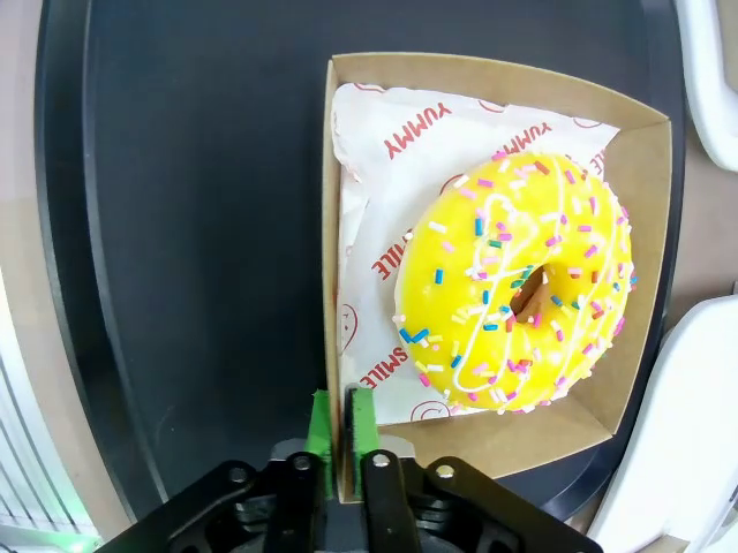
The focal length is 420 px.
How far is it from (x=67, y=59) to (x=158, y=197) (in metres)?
0.06

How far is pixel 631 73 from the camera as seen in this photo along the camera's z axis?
15.1 centimetres

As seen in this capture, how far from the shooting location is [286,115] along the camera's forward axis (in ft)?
0.42

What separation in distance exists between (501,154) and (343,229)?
0.06m

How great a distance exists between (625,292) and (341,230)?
0.10m

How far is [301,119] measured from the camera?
5.11 inches

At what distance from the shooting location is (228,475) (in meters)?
0.09

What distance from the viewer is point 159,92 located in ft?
0.38

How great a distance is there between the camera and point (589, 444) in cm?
15.8

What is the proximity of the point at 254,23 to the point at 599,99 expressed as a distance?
12.1 centimetres

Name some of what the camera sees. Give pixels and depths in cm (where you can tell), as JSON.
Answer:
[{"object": "black tray", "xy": [186, 230], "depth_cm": 13.1}, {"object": "yellow-iced donut", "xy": [513, 300]}]

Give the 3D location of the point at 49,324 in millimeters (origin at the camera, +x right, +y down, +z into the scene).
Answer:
(-124, 15, 126)

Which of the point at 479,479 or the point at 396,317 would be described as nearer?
the point at 479,479

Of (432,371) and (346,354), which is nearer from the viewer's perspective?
(432,371)

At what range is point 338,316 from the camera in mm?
138

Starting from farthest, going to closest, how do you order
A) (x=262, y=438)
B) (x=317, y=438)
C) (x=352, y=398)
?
(x=262, y=438) > (x=352, y=398) > (x=317, y=438)

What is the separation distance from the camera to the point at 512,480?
0.654 ft

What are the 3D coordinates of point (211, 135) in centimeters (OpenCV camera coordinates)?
(-5.2, -4.9, 12.5)
